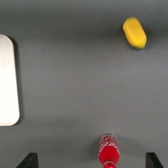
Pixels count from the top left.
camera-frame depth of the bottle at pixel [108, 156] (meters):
0.406
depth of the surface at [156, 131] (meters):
0.525
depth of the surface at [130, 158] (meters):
0.538
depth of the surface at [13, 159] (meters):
0.581
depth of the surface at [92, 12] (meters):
0.529
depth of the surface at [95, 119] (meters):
0.544
